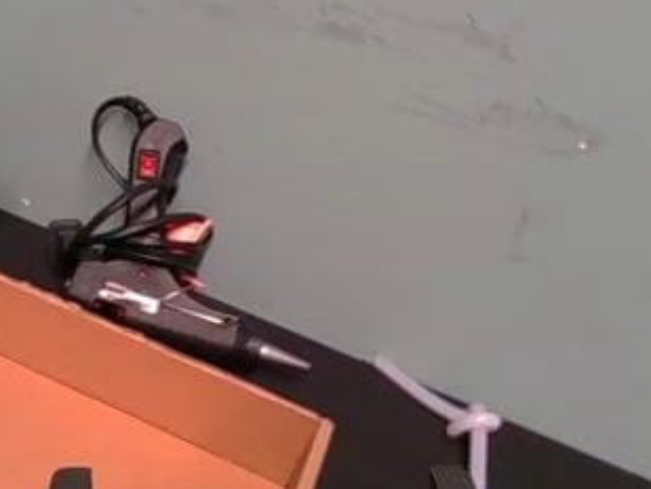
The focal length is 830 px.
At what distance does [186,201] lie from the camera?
0.440 meters

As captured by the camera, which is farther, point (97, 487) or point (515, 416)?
point (515, 416)

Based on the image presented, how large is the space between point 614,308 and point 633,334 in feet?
0.052

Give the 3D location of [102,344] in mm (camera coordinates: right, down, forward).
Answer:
(-96, 43, 348)

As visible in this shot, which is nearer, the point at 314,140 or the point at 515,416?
the point at 314,140

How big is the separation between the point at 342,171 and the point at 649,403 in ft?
0.626

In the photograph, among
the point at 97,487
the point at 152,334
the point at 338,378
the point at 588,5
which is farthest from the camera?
the point at 338,378

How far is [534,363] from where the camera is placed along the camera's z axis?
43.4cm

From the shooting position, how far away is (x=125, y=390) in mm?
353

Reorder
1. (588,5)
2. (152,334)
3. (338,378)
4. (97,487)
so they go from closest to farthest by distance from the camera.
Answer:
(97,487)
(588,5)
(152,334)
(338,378)

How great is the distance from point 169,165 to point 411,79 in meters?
0.125

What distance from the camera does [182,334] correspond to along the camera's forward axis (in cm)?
39.7

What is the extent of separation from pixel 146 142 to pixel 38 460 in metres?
0.164

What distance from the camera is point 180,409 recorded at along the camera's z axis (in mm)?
350

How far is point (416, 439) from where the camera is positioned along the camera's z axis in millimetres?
411

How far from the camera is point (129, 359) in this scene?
13.66 inches

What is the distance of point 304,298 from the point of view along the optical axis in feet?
1.468

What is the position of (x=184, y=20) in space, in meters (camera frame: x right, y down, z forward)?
(-0.070, -0.110, 0.402)

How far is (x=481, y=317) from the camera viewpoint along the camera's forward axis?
16.91 inches

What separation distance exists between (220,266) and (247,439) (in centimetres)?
12.8

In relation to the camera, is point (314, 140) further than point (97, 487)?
Yes

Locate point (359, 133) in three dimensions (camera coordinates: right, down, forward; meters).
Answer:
(0.015, -0.053, 0.405)

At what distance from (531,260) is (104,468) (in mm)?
222
